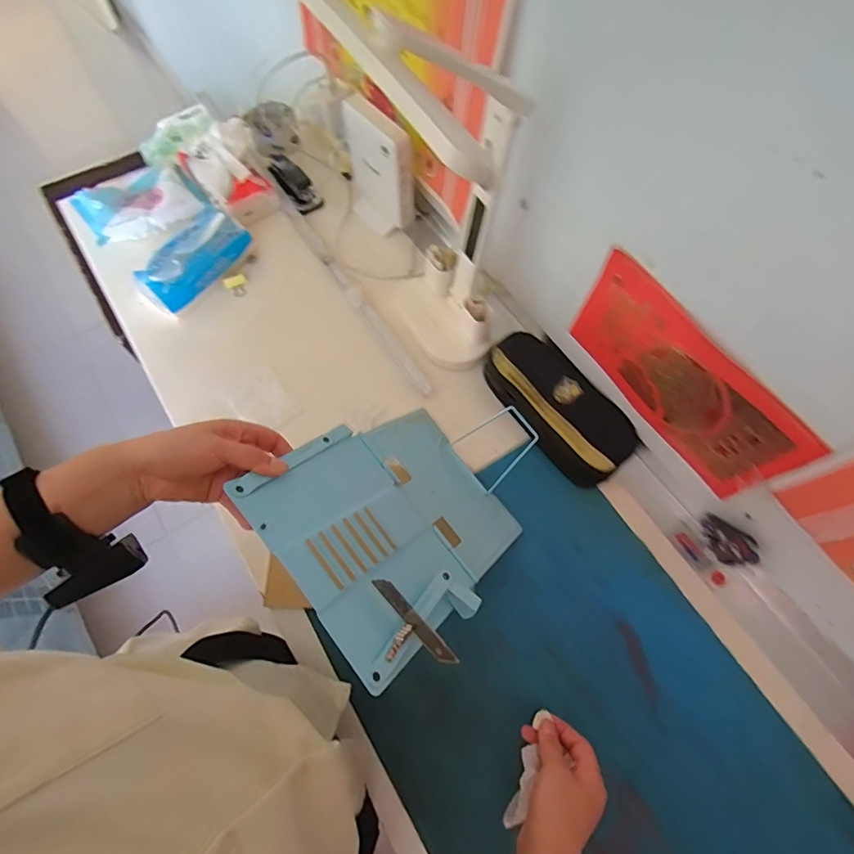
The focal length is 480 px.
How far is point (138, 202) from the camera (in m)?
0.733
